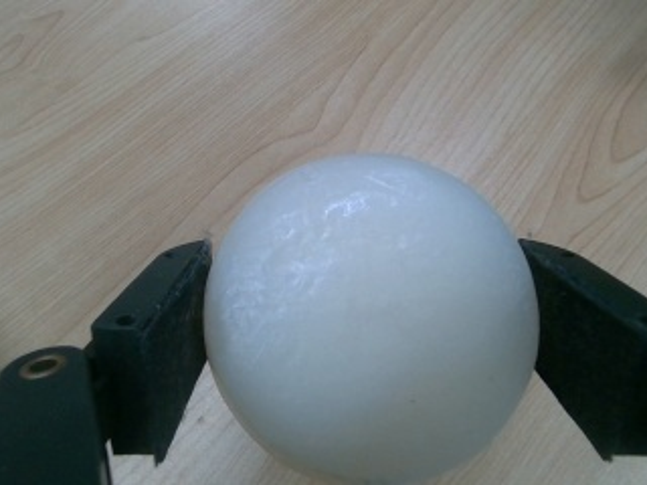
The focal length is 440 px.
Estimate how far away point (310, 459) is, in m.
0.07
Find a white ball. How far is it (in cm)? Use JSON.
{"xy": [373, 314], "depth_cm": 7.0}
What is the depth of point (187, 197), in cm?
20.1
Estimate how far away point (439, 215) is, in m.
0.08
